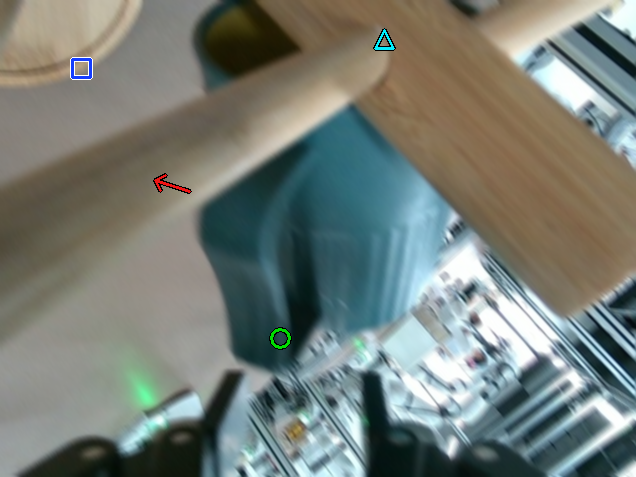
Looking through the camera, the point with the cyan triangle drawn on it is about 7.9 cm away.
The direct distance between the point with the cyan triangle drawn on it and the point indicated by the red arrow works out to 4.5 cm.
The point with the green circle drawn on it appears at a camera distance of 14.2 cm.
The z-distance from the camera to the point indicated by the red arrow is 5.8 cm.
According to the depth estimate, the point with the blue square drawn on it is 31.4 cm from the camera.
